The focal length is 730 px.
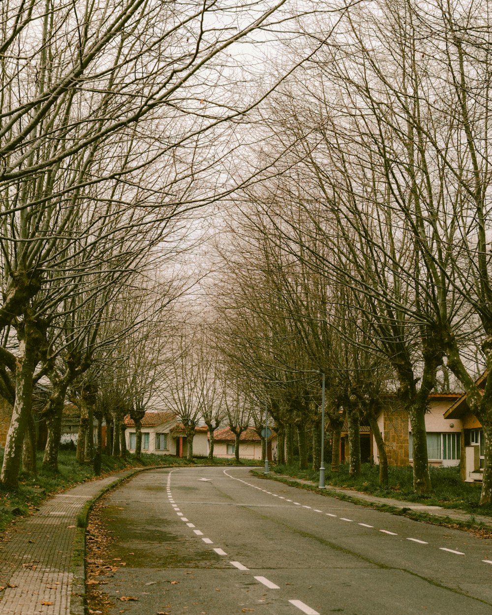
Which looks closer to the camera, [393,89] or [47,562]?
[47,562]

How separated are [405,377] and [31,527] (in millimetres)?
14261

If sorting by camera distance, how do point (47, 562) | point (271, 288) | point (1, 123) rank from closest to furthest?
point (47, 562) < point (1, 123) < point (271, 288)

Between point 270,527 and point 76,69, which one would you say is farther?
point 270,527

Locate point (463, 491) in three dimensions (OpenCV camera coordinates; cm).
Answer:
(752, 636, 2520)

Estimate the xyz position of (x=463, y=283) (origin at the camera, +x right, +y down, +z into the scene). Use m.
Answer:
(5.25, -0.58, 17.64)

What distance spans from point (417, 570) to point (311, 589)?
2209 mm

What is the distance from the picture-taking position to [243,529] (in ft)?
51.4

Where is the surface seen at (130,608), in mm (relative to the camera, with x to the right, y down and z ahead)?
(-1263, 3293, 7992)

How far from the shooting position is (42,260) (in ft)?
50.3

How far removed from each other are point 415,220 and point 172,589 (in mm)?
13346

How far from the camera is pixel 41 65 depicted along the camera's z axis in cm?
995

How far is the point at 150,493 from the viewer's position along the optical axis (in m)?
26.9

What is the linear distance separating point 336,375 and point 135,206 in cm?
2403

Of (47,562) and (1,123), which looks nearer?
(47,562)

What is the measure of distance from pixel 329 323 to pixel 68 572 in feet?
43.1

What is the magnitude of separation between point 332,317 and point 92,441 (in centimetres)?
1988

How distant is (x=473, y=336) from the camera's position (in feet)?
78.7

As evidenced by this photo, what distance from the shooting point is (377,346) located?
2619 cm

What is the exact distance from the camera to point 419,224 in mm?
19000

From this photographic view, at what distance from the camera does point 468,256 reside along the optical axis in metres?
16.4

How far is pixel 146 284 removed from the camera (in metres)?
31.4

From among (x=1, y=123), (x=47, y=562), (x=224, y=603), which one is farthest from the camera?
(x=1, y=123)
